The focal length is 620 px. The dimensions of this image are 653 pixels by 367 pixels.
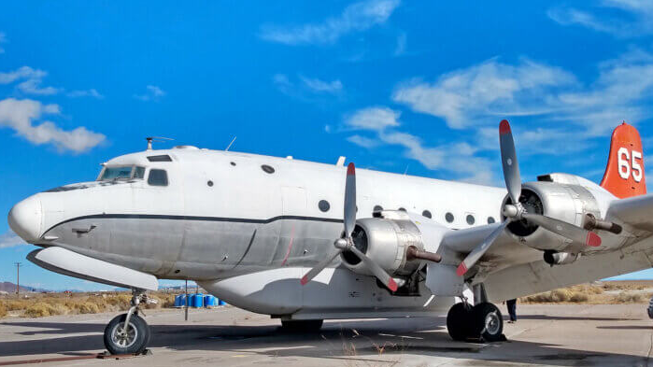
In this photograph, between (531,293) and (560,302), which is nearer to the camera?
(531,293)

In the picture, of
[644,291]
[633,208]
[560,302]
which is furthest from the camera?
[644,291]

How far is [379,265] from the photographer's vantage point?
36.7ft

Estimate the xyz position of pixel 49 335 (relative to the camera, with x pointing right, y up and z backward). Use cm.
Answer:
(-720, -395, -1608)

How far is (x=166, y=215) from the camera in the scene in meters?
10.9

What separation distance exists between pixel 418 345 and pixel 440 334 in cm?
274

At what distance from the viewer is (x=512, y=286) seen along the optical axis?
1379 centimetres

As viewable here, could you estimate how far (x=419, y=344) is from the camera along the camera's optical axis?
12.3m

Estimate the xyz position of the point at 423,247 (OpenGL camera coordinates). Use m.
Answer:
(1.80, -1.19, -11.57)

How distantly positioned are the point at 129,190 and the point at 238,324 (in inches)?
386

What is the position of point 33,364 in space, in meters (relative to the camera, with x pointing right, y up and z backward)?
(-4.60, -2.85, -9.73)

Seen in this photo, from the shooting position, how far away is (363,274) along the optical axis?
12230 millimetres

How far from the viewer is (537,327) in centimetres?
1634

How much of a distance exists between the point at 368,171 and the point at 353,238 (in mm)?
2989

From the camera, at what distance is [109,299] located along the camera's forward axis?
4297 centimetres

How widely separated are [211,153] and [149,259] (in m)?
2.56

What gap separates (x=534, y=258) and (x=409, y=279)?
245 cm

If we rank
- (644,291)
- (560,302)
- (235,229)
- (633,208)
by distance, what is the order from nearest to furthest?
1. (633,208)
2. (235,229)
3. (560,302)
4. (644,291)

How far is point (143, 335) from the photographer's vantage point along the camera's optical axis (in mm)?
10343

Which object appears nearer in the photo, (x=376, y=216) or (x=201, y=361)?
(x=201, y=361)

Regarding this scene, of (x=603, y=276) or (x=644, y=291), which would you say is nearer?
(x=603, y=276)

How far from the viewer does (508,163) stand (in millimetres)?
10157

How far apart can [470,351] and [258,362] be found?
374 centimetres
